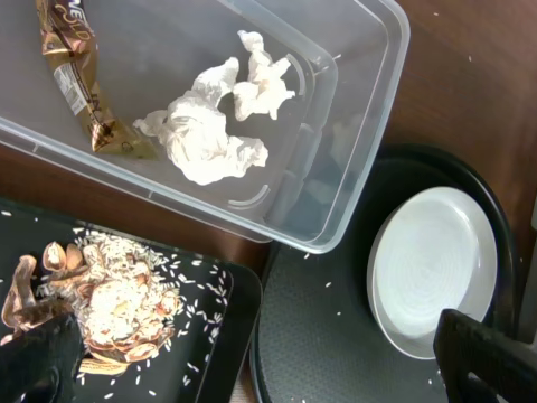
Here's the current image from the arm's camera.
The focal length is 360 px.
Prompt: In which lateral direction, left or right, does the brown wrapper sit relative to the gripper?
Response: left

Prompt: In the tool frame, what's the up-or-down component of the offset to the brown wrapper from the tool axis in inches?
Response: 2.6 inches up

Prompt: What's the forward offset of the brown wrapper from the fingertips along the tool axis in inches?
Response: approximately 7.3 inches

